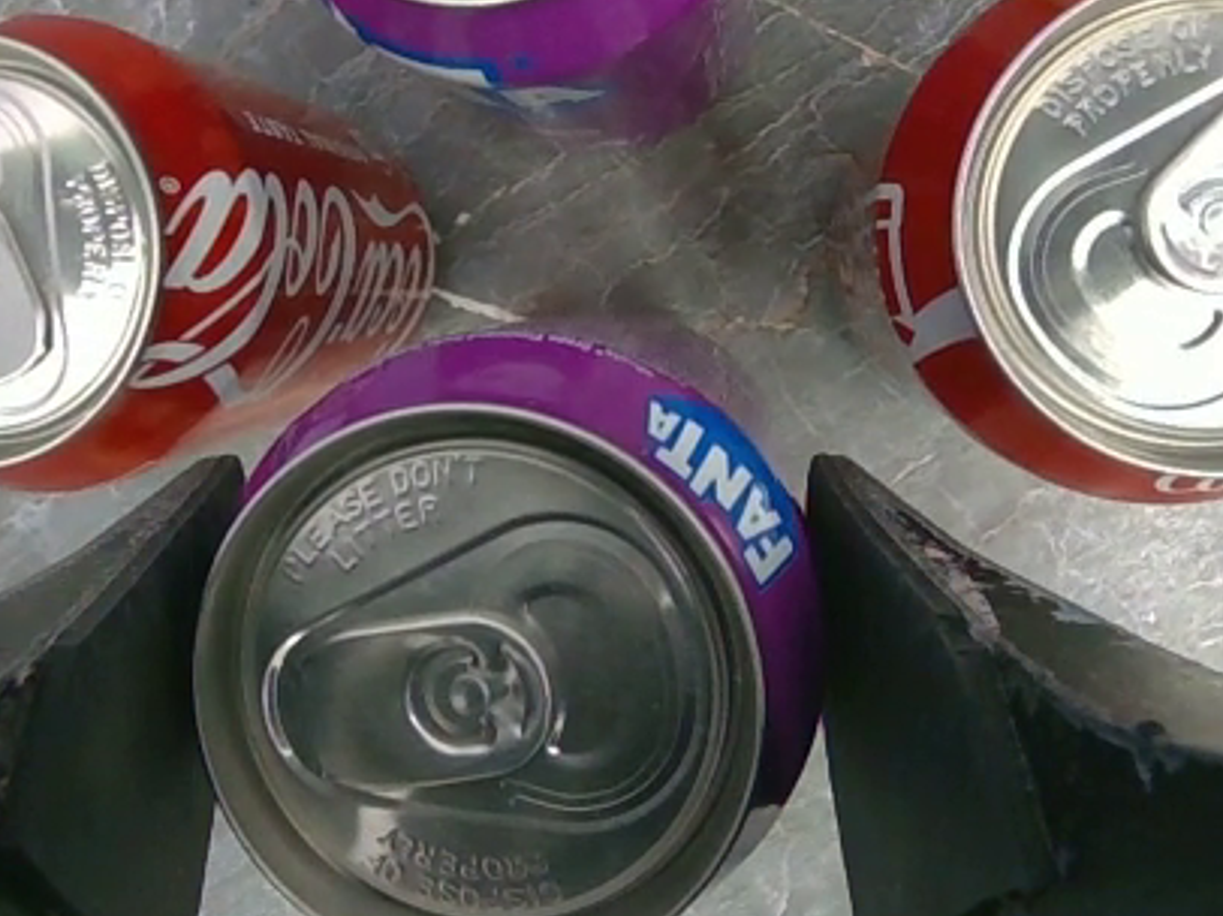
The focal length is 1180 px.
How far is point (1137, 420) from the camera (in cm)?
12.5
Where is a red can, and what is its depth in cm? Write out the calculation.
Position in the image: (76, 257)
Endpoints: (5, 482), (176, 54)
Span in pixels = sqrt((176 - 5)^2 + (482 - 54)^2) = 461 px
Actual span ≈ 5.9 cm
Depth = focal length * actual span / span in pixels = 1180 * 5.9 / 461 = 15.1 cm
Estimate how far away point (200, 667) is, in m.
0.11
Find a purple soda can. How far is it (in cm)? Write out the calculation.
Position in the image: (510, 664)
Endpoints: (197, 656), (817, 656)
Span in pixels = 817 - 197 = 620 px
Actual span ≈ 6.0 cm
Depth = focal length * actual span / span in pixels = 1180 * 6.0 / 620 = 11.4 cm
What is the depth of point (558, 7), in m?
0.14
